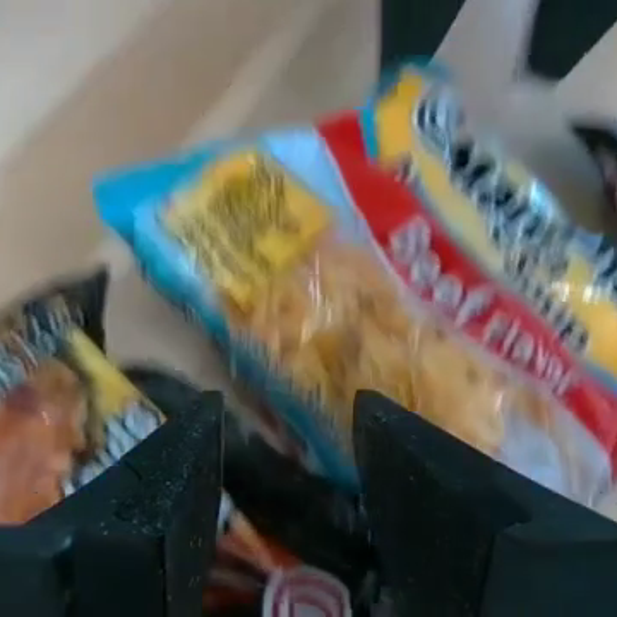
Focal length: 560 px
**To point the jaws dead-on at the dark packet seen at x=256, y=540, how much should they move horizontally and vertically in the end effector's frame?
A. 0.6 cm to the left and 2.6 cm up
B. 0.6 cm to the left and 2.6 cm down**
B

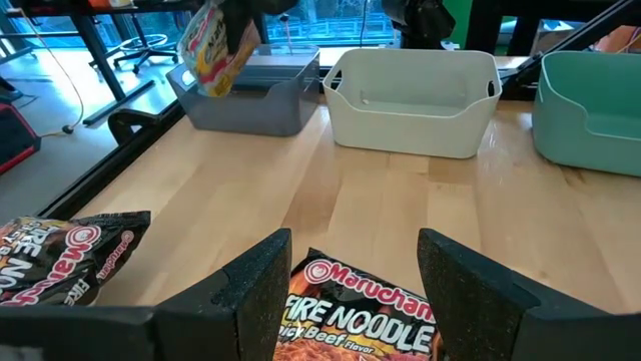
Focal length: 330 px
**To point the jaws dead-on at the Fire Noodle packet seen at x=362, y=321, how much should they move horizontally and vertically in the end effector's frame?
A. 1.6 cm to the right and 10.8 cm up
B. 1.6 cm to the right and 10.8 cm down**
B

